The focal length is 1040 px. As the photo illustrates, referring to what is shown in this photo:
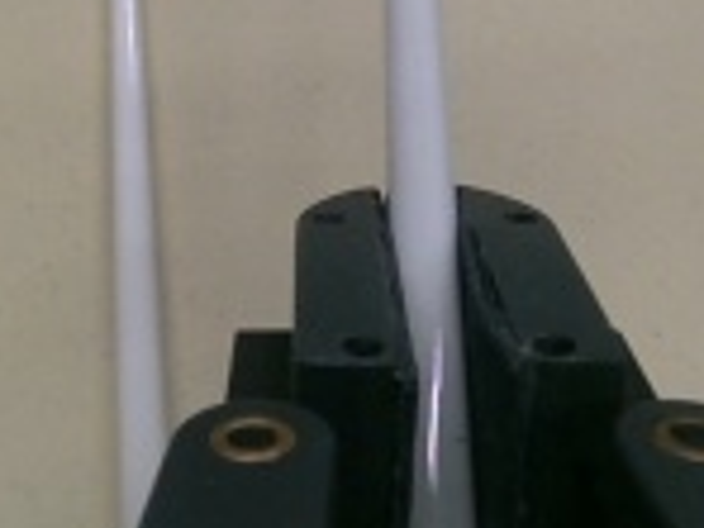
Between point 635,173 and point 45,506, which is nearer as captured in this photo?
point 45,506

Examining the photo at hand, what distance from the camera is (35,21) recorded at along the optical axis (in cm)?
16.9

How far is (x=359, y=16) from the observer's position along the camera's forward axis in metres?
0.179

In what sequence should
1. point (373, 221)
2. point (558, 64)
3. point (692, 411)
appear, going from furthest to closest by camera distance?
point (558, 64) → point (373, 221) → point (692, 411)

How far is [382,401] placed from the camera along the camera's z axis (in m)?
0.077

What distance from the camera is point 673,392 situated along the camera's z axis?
146 millimetres

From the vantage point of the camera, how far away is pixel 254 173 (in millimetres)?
157

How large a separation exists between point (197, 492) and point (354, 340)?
0.019 metres

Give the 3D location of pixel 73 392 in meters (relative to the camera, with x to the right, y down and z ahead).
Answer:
(-0.036, 0.017, 0.134)

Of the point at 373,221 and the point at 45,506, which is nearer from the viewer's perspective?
the point at 373,221

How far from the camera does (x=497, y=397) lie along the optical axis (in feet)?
0.268

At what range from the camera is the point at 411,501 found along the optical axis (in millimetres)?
83

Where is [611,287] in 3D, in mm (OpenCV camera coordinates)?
(38, 3, 154)

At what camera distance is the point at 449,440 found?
0.088m

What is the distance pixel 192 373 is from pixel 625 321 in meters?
0.062

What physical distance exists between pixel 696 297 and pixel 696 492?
94 millimetres

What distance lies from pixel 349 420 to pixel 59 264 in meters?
0.079

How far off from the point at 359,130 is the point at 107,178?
0.040 metres

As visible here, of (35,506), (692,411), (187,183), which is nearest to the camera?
(692,411)

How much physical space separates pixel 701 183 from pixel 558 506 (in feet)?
0.340

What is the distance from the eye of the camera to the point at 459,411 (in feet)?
0.293

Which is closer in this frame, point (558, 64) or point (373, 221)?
point (373, 221)

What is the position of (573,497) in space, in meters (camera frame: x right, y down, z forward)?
(0.016, 0.017, 0.078)
